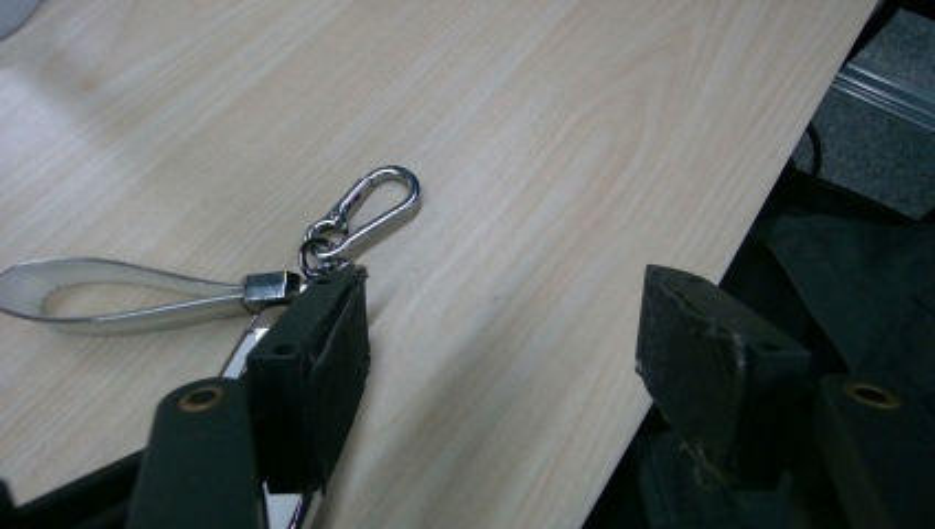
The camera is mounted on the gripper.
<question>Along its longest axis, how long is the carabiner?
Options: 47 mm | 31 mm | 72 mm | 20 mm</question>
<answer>47 mm</answer>
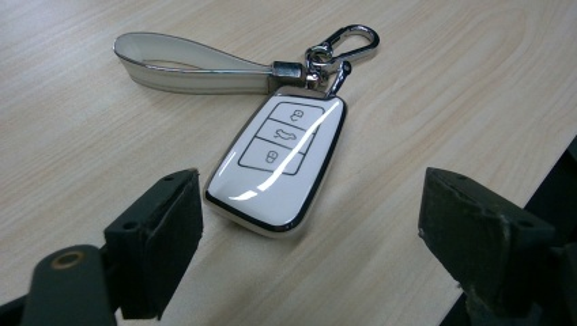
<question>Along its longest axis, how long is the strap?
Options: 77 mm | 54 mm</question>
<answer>77 mm</answer>
